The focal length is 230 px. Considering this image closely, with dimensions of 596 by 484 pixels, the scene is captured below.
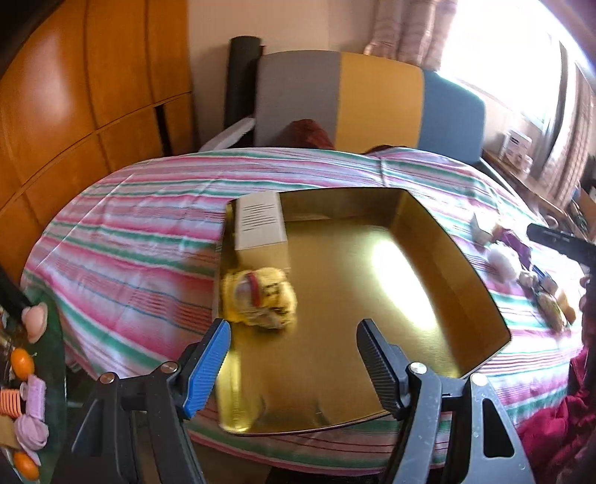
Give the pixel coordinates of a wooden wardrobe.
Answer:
(75, 111)

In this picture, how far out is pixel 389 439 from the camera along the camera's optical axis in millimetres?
144

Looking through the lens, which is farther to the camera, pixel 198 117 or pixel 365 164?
pixel 198 117

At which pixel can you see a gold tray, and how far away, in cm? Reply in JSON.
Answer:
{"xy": [329, 335], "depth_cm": 21.9}

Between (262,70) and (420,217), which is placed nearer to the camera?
(420,217)

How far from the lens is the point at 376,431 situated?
151 mm

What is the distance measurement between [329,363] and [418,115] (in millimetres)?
1050

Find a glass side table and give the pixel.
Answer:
[56, 372]

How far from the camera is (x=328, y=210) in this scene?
0.335 metres

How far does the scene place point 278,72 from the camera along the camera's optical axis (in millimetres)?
762

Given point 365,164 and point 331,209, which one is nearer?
point 331,209

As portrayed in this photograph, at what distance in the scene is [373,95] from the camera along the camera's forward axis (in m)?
0.750

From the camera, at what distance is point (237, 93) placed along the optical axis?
2.911 ft

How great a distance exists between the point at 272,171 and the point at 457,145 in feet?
3.089

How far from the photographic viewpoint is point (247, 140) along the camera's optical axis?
96.2cm

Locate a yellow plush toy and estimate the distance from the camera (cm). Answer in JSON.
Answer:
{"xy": [260, 302], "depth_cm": 19.6}

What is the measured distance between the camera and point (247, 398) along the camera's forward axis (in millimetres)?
174

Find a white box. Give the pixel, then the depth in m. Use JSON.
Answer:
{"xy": [260, 223], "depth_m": 0.248}

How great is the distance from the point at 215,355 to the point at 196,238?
0.265 meters

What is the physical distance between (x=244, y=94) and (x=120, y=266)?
101.5 cm

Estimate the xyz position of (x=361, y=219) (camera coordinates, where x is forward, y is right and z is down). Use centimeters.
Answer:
(34.4, 10.6, -6.1)

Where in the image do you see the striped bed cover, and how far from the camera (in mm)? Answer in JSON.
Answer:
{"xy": [130, 242], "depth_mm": 316}

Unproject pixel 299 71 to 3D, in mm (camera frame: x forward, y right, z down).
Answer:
(748, 24, -814)
